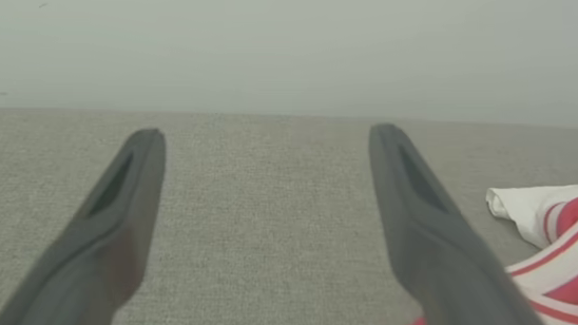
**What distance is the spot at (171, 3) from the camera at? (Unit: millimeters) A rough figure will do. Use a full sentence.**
In this image, the depth of the spot at (171, 3) is roughly 555 millimetres.

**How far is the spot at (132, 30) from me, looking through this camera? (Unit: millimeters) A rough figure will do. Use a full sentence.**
The spot at (132, 30) sits 569 millimetres from the camera.

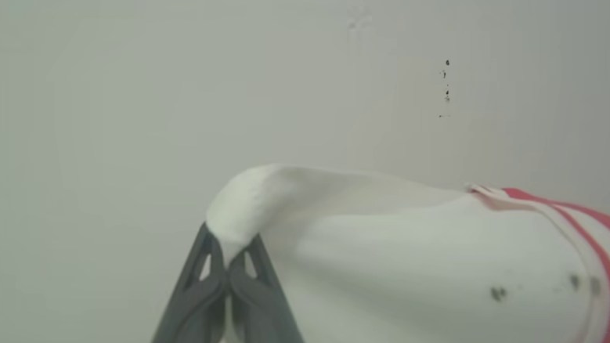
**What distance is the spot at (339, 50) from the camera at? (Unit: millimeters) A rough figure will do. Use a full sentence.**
In this image, the depth of the spot at (339, 50) is roughly 356 millimetres.

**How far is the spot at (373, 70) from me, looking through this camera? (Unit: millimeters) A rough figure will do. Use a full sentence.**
The spot at (373, 70) sits 361 millimetres from the camera.

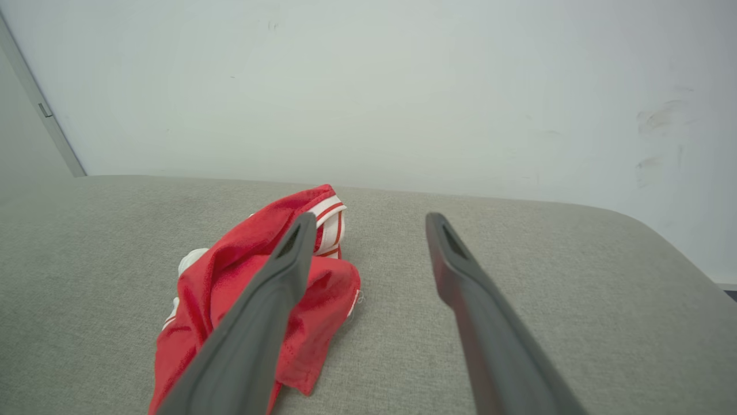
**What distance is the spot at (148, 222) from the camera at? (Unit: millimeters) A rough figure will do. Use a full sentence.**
In this image, the depth of the spot at (148, 222) is roughly 380 millimetres.

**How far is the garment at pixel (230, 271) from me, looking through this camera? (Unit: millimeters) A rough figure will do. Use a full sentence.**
The garment at pixel (230, 271) sits 188 millimetres from the camera.

